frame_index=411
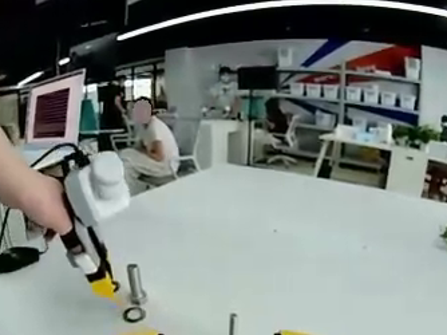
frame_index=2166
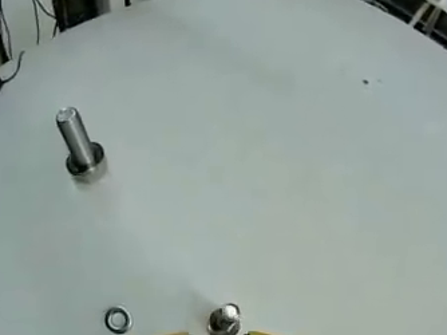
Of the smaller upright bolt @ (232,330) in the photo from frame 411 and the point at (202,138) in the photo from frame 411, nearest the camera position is the smaller upright bolt @ (232,330) in the photo from frame 411.
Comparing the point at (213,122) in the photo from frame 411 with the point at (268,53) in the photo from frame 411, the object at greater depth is the point at (268,53) in the photo from frame 411.
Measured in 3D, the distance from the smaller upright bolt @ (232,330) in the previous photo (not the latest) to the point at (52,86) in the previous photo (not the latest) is 90 cm.
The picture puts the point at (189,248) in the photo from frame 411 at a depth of 57 cm.
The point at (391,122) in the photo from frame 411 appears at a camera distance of 448 cm.
